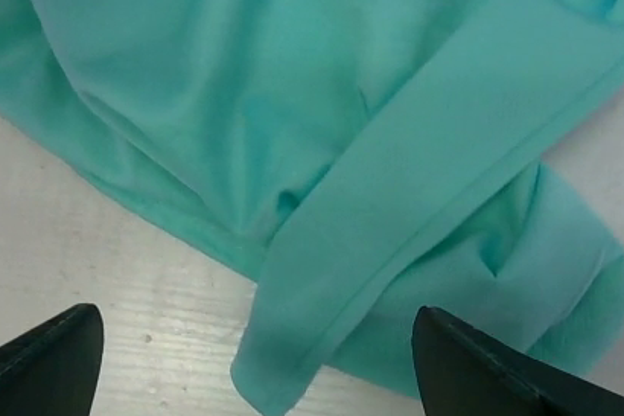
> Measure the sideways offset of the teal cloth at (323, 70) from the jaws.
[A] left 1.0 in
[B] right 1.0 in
B
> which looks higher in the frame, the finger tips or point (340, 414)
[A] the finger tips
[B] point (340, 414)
A
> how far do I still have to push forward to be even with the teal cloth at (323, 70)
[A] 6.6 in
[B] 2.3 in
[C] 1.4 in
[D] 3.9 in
D
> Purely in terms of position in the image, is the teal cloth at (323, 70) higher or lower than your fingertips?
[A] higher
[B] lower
A
